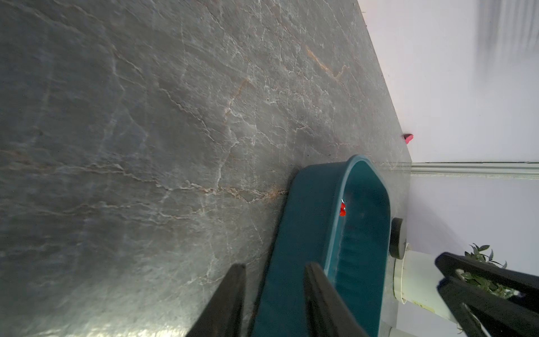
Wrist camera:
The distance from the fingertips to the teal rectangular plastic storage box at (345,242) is 0.22 meters.
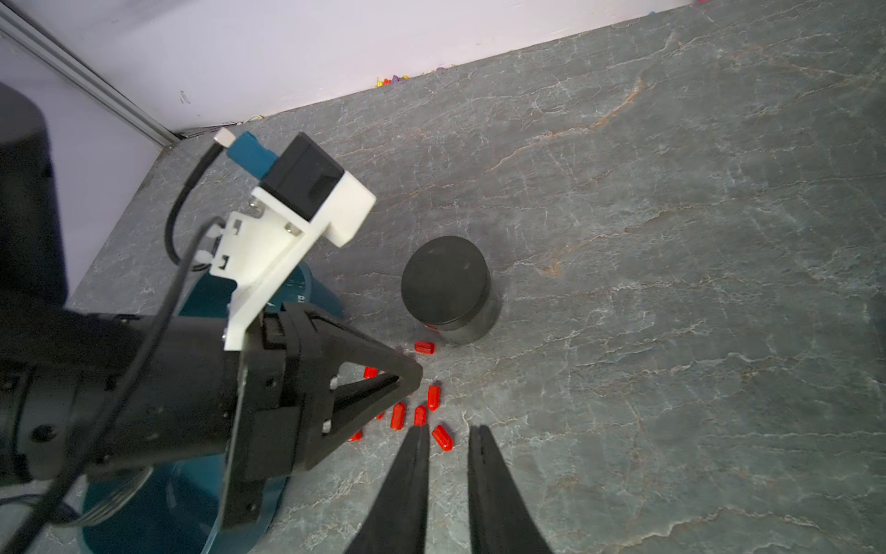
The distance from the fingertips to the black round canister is 0.13 meters.
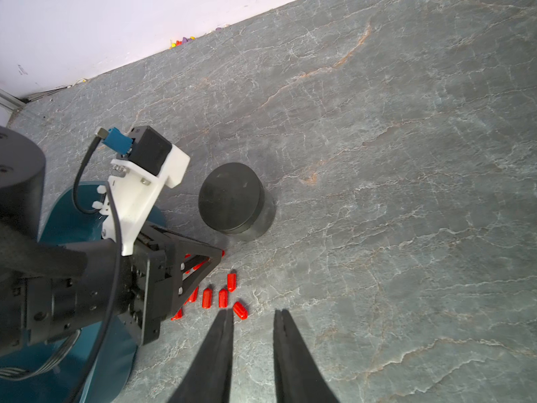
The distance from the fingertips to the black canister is 0.13 meters.
